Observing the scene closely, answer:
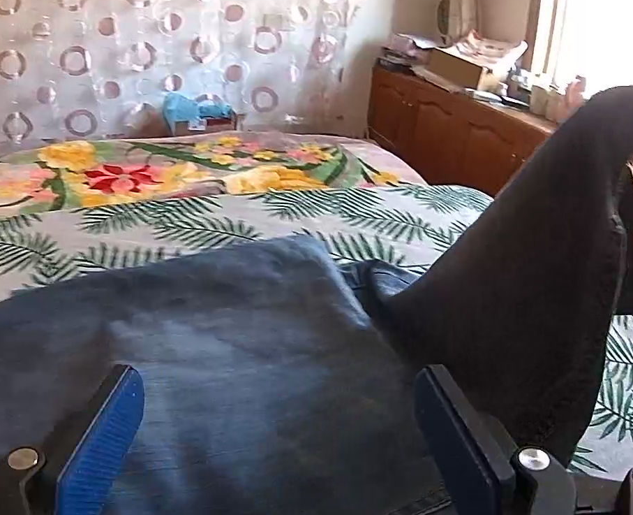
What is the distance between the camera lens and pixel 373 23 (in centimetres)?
203.3

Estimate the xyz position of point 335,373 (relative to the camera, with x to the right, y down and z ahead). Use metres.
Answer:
(0.011, 0.065, 0.236)

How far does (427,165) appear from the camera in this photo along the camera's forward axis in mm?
1937

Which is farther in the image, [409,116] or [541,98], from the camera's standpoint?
[409,116]

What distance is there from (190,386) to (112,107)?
74.76 inches

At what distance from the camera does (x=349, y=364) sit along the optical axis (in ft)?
0.796

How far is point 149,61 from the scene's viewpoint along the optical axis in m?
1.702

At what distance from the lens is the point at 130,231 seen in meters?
0.388

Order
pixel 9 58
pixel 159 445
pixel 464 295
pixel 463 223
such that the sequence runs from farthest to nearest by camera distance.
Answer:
pixel 9 58 > pixel 463 223 > pixel 464 295 > pixel 159 445

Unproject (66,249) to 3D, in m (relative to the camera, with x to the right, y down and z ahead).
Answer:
(-0.227, -0.009, 0.348)

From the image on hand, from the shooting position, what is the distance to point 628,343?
1.118 ft

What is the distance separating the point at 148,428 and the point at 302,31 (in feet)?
6.818

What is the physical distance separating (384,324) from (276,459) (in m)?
0.116

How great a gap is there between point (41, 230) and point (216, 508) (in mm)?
341

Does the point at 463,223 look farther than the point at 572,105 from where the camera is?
No

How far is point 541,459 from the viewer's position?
0.070 metres

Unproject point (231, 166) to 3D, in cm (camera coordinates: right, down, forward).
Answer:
(-23.3, -25.1, 116.1)

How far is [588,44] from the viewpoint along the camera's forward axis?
148.0 centimetres

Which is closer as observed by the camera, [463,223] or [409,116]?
[463,223]

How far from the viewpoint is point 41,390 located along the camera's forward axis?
0.652ft

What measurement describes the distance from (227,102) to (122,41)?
0.588m

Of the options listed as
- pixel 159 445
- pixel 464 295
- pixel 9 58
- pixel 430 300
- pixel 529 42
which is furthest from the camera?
pixel 529 42

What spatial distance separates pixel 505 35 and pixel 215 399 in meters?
2.172
